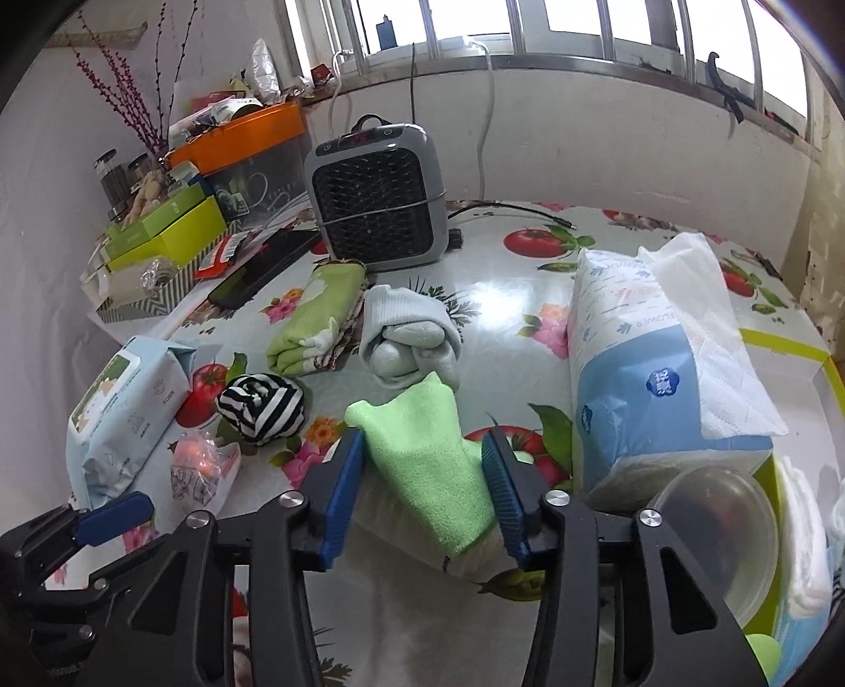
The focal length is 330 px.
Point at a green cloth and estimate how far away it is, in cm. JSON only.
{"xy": [418, 447], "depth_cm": 11.2}
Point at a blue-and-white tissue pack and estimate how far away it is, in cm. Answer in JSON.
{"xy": [667, 390], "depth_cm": 9.0}
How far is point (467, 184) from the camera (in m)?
0.510
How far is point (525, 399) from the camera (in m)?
0.182
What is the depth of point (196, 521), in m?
0.061
